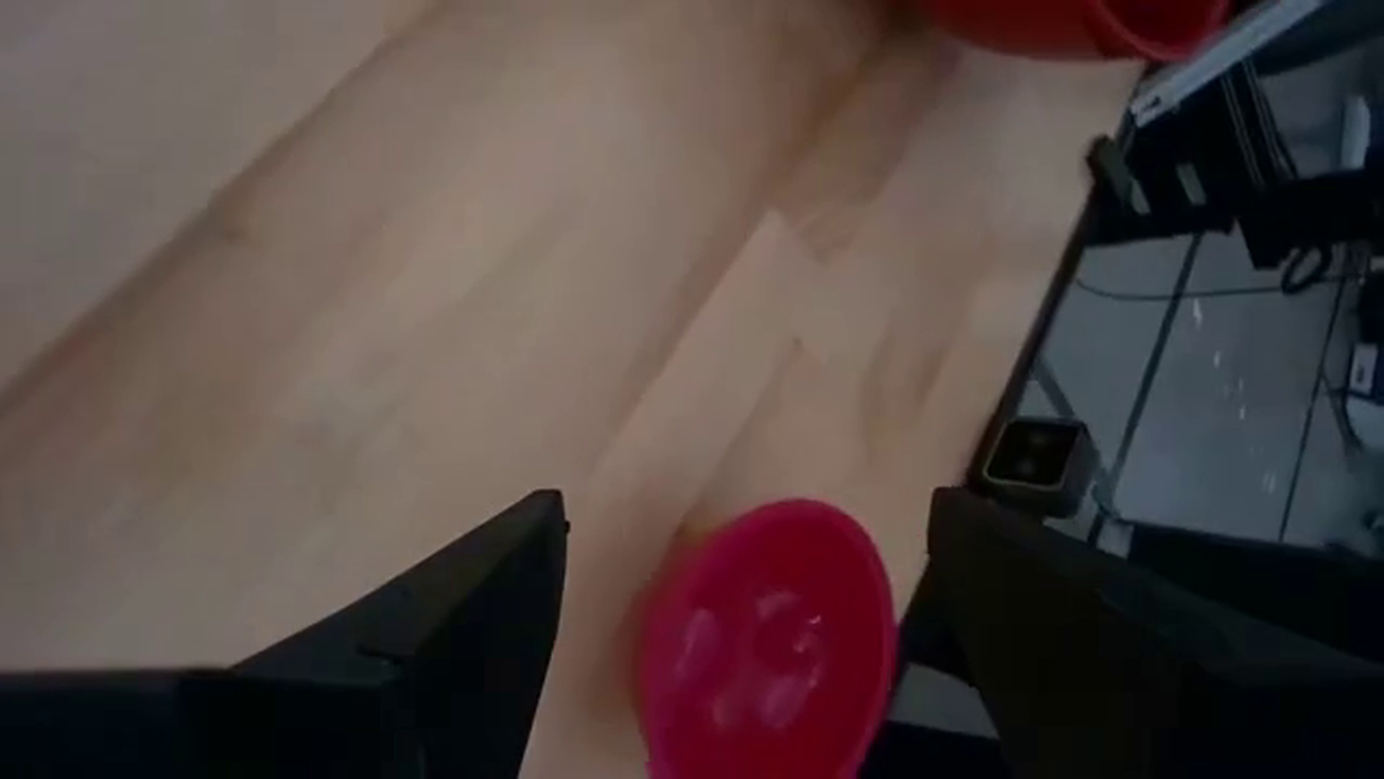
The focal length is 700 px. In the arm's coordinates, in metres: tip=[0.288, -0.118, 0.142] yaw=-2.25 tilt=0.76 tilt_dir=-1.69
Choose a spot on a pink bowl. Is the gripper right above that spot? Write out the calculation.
Pink bowl: pixel (770, 637)
Where the gripper would land: (443, 465)
Offset right in the image ~ 0.125 m
Offset up in the image ~ -0.074 m
Image right, in the arm's axes = (cos(yaw), sin(yaw)) = (cos(-2.25), sin(-2.25)) = (-0.628, -0.778)
Image up, in the arm's axes = (-sin(yaw), cos(yaw)) = (0.778, -0.628)
Move = offset right * image right + offset up * image up = 0.125 * (-0.628, -0.778) + (-0.074) * (0.778, -0.628) = (-0.136, -0.051) m
New position = tip + move = (0.288, -0.118) + (-0.136, -0.051) = (0.152, -0.169) m
Length of the move = sqrt((-0.136)**2 + (-0.051)**2) = 0.145 m
Lined up (within 0.02 m)? 0.145 >= 0.02, so no
